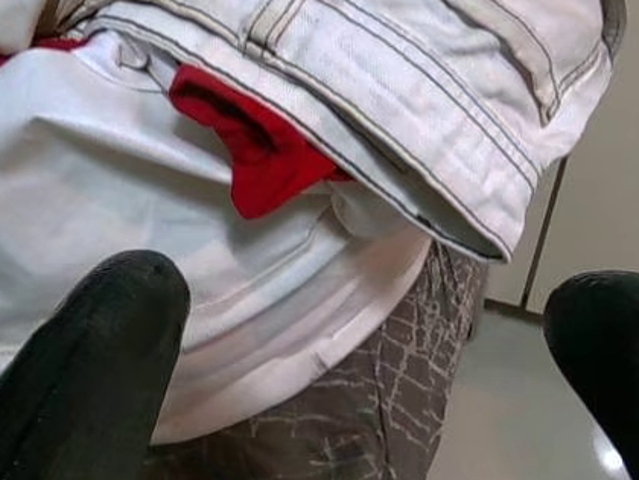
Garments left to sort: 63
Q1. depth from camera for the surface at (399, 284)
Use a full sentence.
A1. Seen from the camera, the surface at (399, 284) lies at a depth of 0.420m.

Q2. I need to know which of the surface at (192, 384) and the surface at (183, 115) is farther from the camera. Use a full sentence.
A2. Depth comparison of the surface at (192, 384) and the surface at (183, 115): the farther is the surface at (192, 384).

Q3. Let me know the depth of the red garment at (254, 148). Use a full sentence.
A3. Measured from the camera, the red garment at (254, 148) is 0.210m away.

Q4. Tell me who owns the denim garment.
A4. I can't tell from the photo who owns the denim garment.

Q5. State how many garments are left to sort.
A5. 63 garments

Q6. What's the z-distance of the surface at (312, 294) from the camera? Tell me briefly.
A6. The depth of the surface at (312, 294) is 0.339m.

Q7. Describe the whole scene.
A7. Two black gripper fingers reach in from the bottom corners towards a pile of fabric. The pile includes white denim with dark stitching, a smooth white cloth and a small piece of red fabric, above a dark brown material with a pale crackled line pattern. A pale, shiny floor and a light panelled surface are visible on the right.

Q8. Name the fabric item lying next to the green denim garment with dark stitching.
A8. The denim garment is white, not green.

